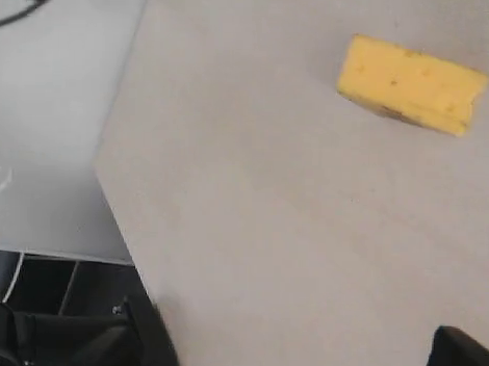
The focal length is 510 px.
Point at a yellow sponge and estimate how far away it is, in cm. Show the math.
Position in the image: (412, 84)
Edge pixels: (342, 65), (473, 105)
Size in pixels = √((473 − 342)² + (105 − 65)²) = 137 px
True size ≈ 7.5 cm
Depth = focal length × true size / size in pixels = 510 × 7.5 / 137 = 27.9 cm
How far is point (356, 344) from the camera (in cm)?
30.2
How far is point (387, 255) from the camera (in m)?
0.298
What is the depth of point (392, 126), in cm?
32.0
